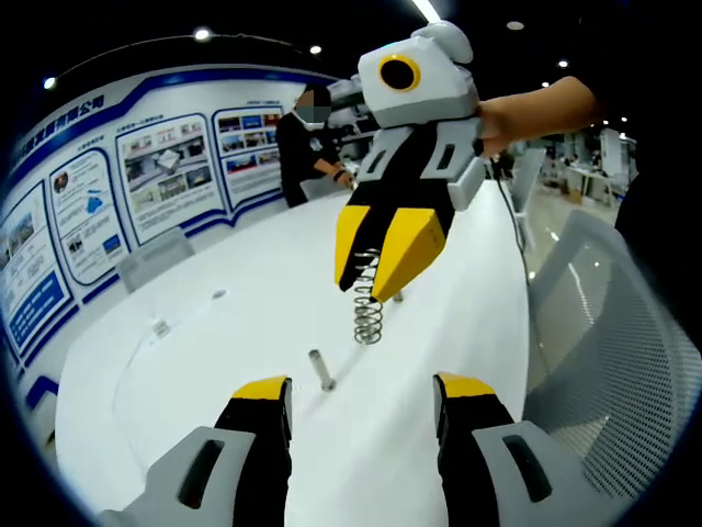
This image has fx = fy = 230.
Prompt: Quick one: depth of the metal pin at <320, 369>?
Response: I'd say 22 centimetres.

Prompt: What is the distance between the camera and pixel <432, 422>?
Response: Its depth is about 18 centimetres.

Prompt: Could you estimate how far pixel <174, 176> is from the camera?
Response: Pixel <174, 176> sits about 148 centimetres away.

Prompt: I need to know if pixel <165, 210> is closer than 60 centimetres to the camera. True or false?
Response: false

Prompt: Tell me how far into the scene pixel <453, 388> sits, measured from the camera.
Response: Depth: 8 centimetres.

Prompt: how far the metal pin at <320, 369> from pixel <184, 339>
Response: Best guess: 32 centimetres.

